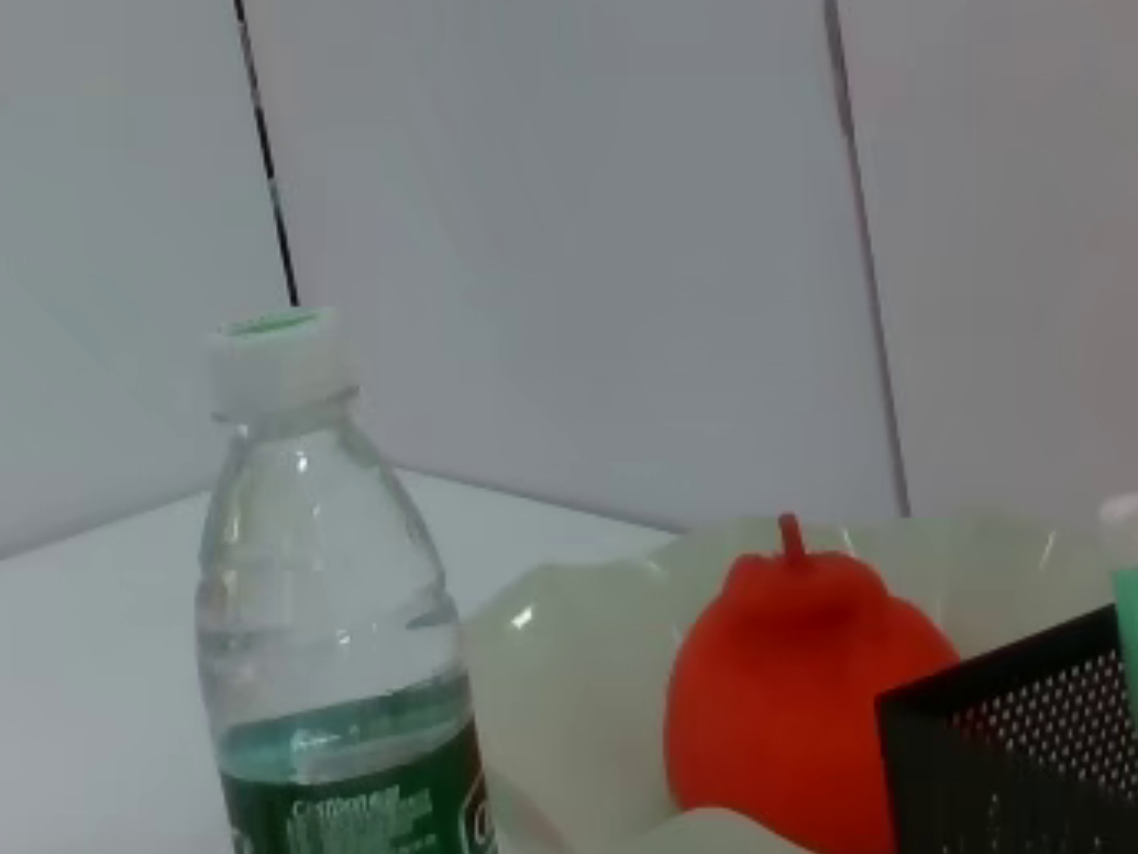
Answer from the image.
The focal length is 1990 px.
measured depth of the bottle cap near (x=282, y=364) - 43 centimetres
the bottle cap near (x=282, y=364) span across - 3 centimetres
